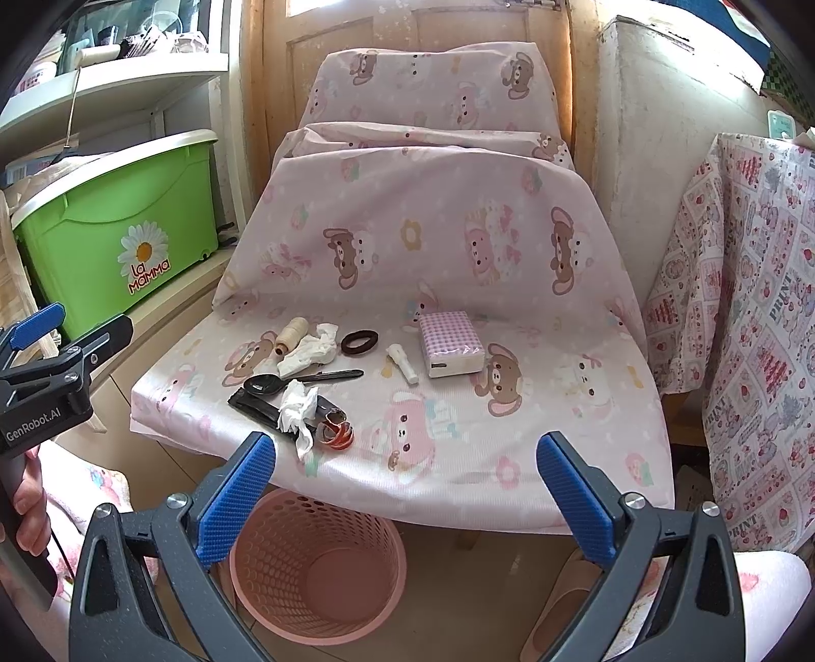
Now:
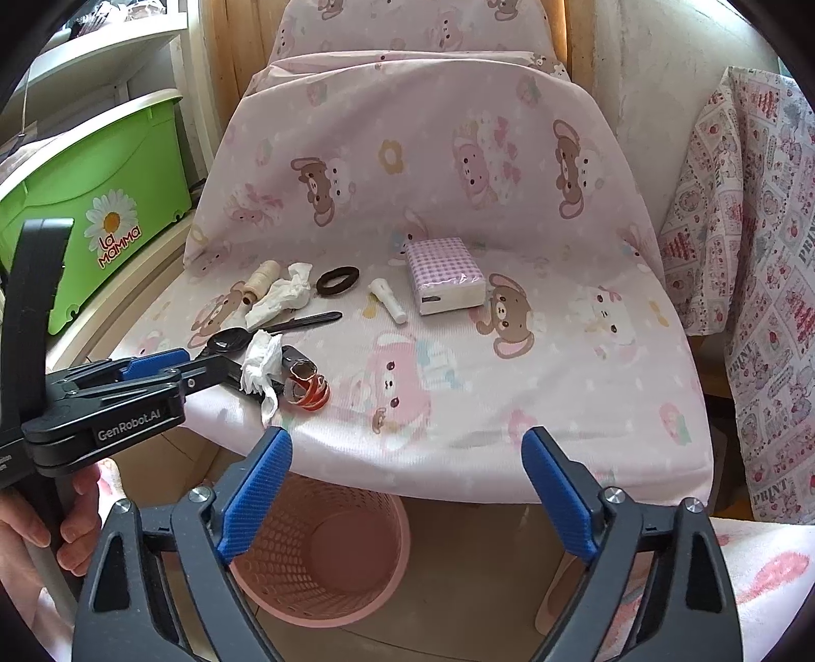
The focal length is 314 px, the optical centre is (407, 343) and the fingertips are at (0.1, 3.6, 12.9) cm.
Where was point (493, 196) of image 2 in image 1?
[496, 274]
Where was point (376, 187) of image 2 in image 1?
[396, 260]
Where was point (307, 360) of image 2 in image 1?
[338, 409]
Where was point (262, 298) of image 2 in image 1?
[292, 351]
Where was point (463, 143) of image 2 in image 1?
[473, 227]
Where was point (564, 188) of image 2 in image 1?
[557, 268]
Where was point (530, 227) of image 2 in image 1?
[526, 301]
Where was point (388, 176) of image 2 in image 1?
[407, 252]
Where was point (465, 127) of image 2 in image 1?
[476, 213]
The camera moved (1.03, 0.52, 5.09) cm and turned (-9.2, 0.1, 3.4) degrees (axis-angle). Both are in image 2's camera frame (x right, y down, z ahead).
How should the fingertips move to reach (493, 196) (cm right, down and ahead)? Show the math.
Same point in image 1: (496, 274)
Lens distortion: too large to triangulate
Depth: about 26.8 cm
Right of the camera: about 8.2 cm
Down from the camera: about -14.1 cm
Offset = (right, down, depth) - fingertips = (8.2, -14.1, 26.8) - (0.1, 3.6, 12.9) = (8.1, -17.7, 13.9) cm
Between the fingers? no
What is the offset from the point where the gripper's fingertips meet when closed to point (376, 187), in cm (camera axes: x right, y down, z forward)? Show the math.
Same point in image 1: (396, 260)
Lens distortion: too large to triangulate
Depth: about 28.8 cm
Right of the camera: about -3.2 cm
Down from the camera: about -15.8 cm
Offset = (right, down, depth) - fingertips = (-3.2, -15.8, 28.8) - (0.1, 3.6, 12.9) = (-3.3, -19.4, 15.9) cm
Between the fingers? no
